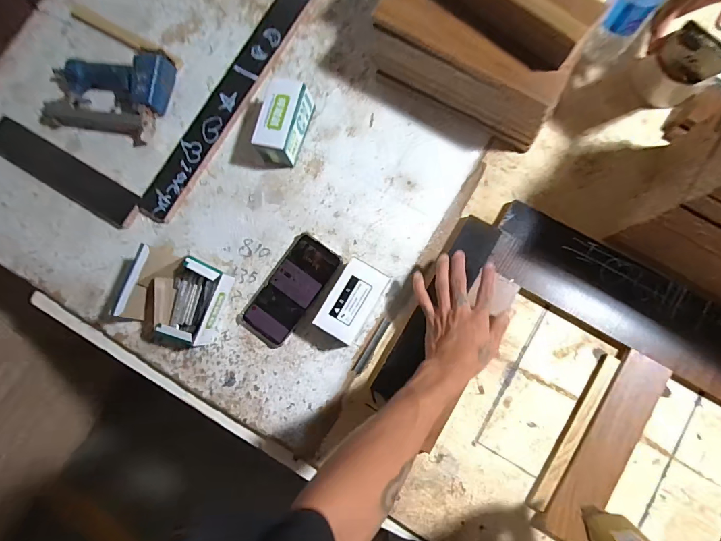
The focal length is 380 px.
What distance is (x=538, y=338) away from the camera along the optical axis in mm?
549

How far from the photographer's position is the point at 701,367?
0.523 m

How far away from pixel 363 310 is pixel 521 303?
238mm

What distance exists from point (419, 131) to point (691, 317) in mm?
476

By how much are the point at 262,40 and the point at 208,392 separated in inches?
22.64

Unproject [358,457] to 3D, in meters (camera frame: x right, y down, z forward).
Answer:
(-0.002, 0.177, 0.355)

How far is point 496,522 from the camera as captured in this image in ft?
1.680

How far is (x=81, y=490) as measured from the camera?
4.005 feet

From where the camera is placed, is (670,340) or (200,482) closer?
(670,340)

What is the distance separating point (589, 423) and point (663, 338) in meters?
0.161

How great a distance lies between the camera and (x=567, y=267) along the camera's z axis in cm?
55.1

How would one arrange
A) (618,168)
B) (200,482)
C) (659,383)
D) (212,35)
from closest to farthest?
(659,383) → (618,168) → (212,35) → (200,482)

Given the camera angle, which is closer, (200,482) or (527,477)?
(527,477)

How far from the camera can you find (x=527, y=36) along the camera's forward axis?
0.511m

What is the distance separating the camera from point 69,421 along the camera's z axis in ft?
3.570

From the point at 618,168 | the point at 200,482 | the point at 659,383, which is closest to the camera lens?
the point at 659,383

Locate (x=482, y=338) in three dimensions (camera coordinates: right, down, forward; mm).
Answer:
(152, 85, 470)

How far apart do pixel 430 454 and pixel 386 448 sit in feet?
0.636

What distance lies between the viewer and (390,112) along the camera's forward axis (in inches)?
24.19

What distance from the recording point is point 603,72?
1.977 ft

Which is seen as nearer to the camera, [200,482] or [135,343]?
[135,343]

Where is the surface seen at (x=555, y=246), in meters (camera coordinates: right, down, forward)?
(0.288, -0.035, 0.560)

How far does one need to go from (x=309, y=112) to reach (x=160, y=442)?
1.346 m
